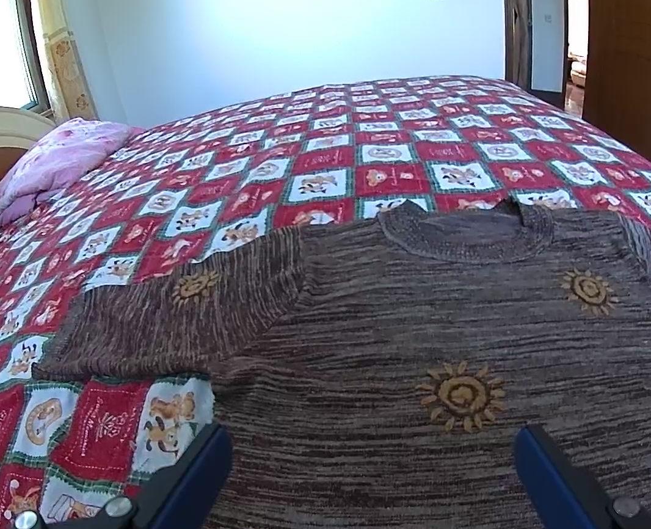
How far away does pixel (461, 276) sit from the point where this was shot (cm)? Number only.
29.8
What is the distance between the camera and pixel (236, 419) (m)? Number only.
0.221
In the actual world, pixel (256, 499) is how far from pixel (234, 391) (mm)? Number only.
75
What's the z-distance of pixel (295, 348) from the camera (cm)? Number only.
26.1
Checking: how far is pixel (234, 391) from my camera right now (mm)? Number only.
233
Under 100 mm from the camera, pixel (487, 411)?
No.
